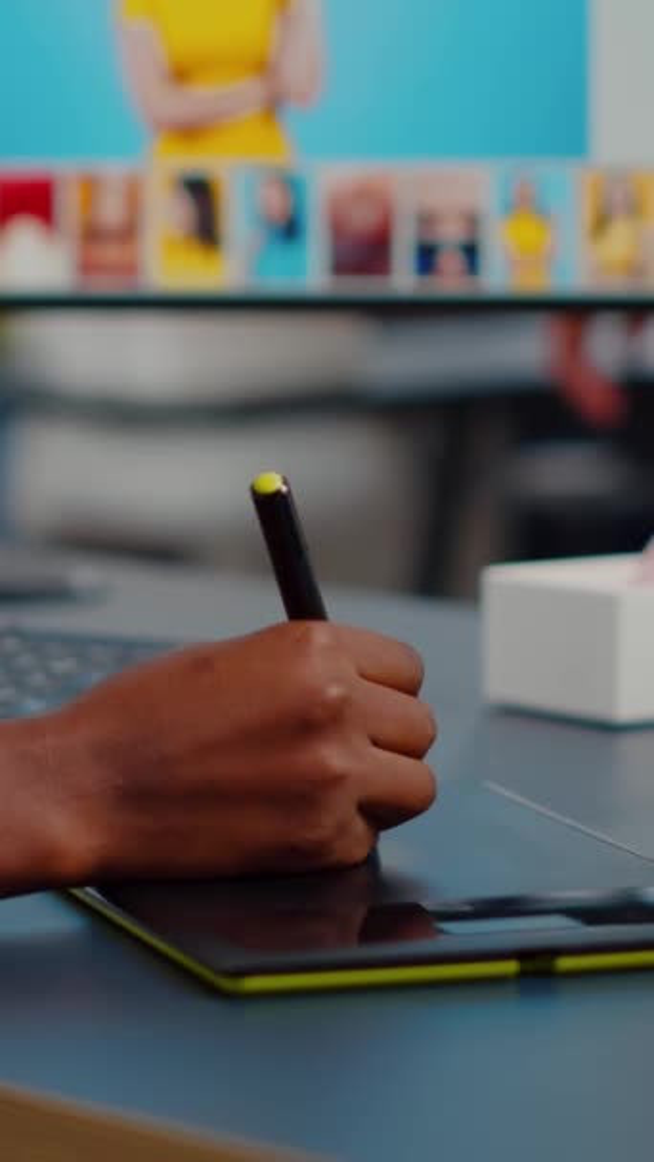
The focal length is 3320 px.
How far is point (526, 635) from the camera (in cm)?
122.5
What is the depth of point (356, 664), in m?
0.925
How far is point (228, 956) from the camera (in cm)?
81.9
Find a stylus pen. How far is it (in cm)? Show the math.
Pixel: (287, 549)
Opposite edges: (264, 473), (308, 620)
Apparent span = sqrt((308 - 264)^2 + (620 - 473)^2) = 153 px
Real span ≈ 4.3 cm
Depth = focal length * real span / apparent span = 3320 * 4.3 / 153 = 93.3 cm
